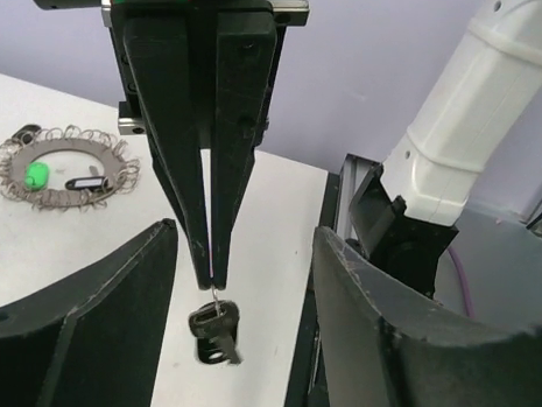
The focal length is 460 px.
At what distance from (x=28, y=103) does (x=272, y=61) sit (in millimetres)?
589

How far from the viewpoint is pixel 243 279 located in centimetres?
47.1

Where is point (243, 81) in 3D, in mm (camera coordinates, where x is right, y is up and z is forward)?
(-11, 48, 177)

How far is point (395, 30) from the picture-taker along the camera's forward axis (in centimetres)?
59.5

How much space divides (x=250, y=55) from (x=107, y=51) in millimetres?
602

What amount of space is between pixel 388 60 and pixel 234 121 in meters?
0.49

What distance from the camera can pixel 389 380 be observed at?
0.06 m

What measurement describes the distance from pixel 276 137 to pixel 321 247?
1.966 ft

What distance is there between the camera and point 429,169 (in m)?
0.34

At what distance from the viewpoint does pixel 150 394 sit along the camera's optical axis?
12.4 centimetres

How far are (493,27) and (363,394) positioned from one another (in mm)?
284

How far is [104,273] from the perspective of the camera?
98 millimetres

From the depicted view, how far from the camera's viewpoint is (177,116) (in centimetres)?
18.0

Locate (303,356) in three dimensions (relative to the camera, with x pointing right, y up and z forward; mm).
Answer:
(29, -136, 418)

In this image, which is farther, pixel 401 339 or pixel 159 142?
pixel 159 142

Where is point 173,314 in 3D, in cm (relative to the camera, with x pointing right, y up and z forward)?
(-8.9, -10.0, 41.7)

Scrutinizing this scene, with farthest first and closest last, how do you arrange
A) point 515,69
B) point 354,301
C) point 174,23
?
point 515,69
point 174,23
point 354,301

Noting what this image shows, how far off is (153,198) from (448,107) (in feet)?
1.14

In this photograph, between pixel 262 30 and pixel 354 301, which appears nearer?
pixel 354 301

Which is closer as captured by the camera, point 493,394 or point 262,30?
point 493,394

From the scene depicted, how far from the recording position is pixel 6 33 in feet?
2.31

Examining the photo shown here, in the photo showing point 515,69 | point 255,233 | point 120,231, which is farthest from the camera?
point 255,233

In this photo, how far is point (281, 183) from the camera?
622mm
